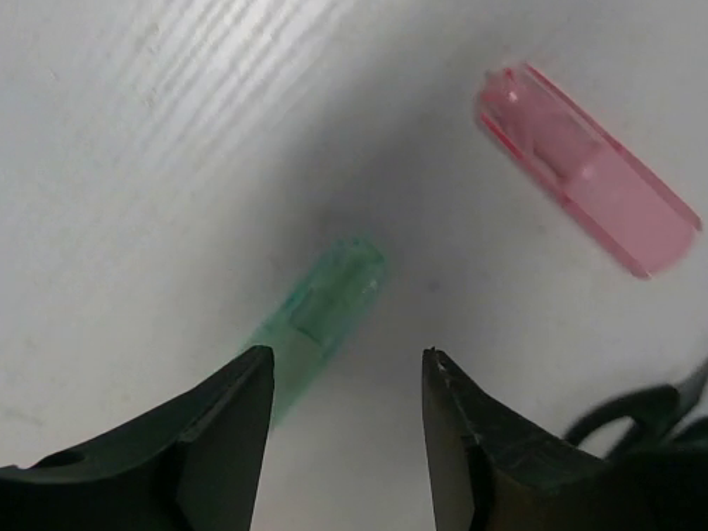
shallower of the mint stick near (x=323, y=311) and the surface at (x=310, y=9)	The surface at (x=310, y=9)
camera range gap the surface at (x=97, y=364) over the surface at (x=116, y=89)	3.6 centimeters
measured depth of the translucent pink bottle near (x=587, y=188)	17.3 centimeters
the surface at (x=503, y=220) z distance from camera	18.5 centimeters
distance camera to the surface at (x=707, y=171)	18.0 centimeters
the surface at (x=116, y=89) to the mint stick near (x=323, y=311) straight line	9.5 centimeters
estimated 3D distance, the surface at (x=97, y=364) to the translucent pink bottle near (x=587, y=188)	18.2 centimeters
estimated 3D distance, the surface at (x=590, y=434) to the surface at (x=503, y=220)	10.1 centimeters
